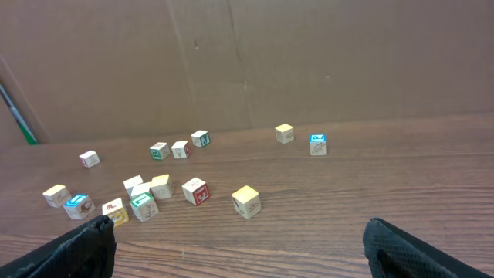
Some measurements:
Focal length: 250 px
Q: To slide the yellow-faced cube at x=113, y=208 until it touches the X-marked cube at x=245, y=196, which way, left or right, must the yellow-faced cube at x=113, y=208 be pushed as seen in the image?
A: Right
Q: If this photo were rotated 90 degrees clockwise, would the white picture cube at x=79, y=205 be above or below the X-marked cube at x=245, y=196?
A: Above
